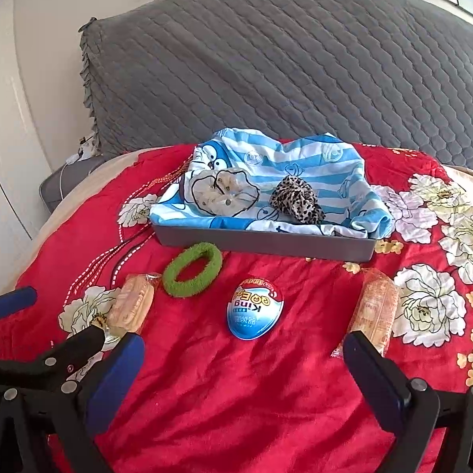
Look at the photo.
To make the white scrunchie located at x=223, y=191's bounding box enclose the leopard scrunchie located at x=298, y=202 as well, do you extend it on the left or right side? right
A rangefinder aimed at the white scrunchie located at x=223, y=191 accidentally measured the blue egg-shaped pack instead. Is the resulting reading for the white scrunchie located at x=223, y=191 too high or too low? too low
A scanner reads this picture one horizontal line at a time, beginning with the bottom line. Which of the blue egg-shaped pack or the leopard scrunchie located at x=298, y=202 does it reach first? the blue egg-shaped pack
